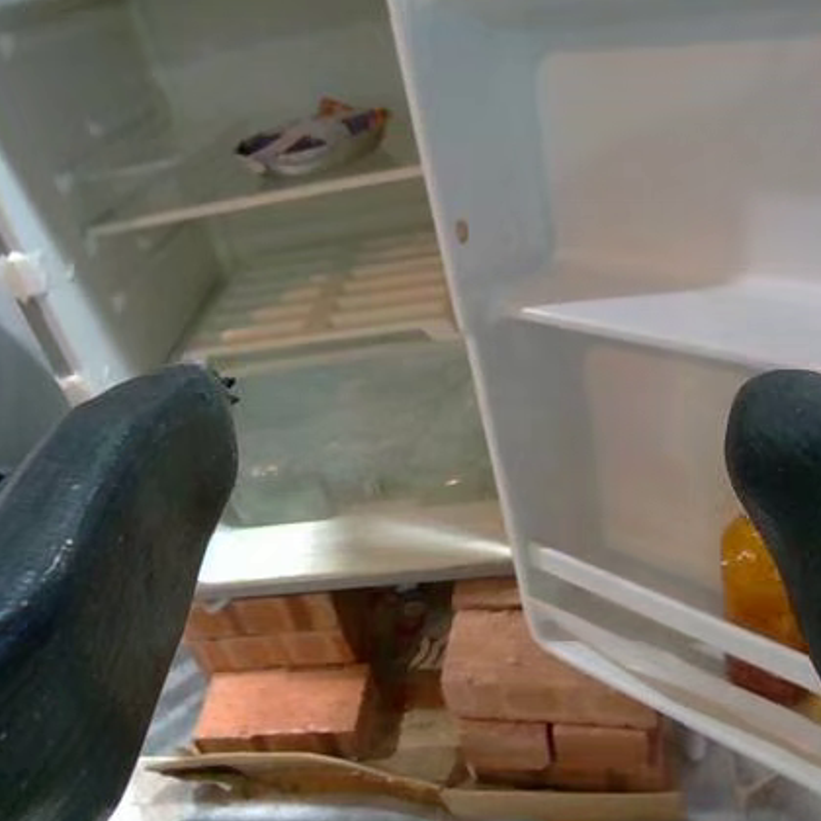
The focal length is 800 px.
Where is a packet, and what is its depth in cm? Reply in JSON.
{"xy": [313, 133], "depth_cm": 79.2}
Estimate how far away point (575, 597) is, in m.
0.649
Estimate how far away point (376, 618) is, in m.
1.039
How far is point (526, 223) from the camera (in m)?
0.537
